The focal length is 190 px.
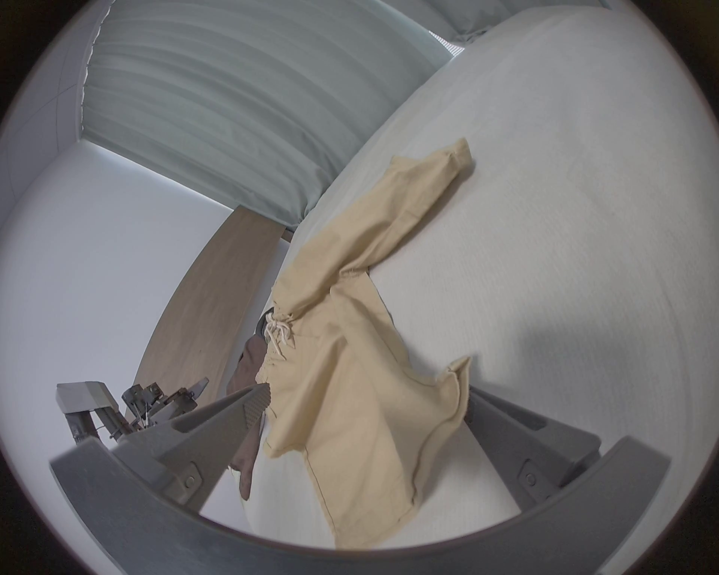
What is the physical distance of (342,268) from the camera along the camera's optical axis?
257mm

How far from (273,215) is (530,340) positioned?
148.5 cm

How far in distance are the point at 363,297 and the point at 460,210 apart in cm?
13.5

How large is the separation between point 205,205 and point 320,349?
152.4cm

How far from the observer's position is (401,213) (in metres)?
0.19

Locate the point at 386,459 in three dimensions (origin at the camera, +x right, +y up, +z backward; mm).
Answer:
(19, -120, -108)

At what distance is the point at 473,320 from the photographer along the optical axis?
0.369ft

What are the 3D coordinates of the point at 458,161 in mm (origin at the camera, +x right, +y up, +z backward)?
(91, 114, -145)

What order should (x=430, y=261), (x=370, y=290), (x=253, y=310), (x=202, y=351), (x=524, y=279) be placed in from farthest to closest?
(x=253, y=310) > (x=202, y=351) > (x=370, y=290) > (x=430, y=261) > (x=524, y=279)

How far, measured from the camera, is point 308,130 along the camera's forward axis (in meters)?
0.86

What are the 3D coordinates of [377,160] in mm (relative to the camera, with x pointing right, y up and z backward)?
(51, 348, -475)

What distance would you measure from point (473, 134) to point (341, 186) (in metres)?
0.64

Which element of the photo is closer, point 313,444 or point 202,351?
point 313,444

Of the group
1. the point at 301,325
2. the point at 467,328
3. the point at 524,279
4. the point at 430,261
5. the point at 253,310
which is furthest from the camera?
the point at 253,310

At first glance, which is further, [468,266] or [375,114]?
[375,114]

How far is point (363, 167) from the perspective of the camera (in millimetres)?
567

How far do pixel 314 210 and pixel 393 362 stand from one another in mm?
1101

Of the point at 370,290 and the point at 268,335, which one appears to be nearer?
the point at 370,290

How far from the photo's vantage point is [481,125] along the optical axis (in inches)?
6.74

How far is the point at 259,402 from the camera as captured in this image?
8.1 centimetres

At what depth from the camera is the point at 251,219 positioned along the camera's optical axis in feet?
3.96

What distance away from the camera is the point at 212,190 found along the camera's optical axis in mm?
1062

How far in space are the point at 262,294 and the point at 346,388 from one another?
1035 mm
